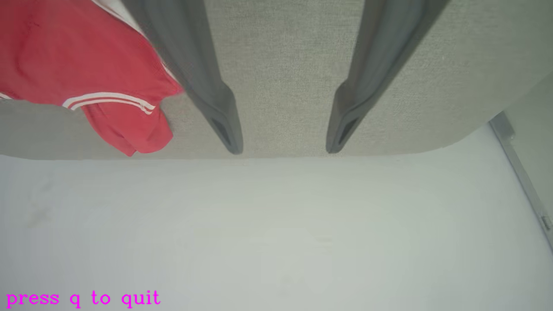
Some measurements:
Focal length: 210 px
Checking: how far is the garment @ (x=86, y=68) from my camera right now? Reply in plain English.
That's 210 millimeters.
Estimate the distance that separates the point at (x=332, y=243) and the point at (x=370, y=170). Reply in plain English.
Somewhere around 248 millimeters.
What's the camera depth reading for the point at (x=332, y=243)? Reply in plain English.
544 millimeters, roughly.
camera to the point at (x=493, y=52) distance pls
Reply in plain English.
237 millimeters, roughly.
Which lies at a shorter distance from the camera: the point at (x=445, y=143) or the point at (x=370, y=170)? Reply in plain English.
the point at (x=445, y=143)
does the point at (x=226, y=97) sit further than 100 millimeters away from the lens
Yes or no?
no
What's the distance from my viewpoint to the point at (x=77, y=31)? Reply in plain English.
That's 175 millimeters.
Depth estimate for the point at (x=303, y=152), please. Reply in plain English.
Approximately 453 millimeters.
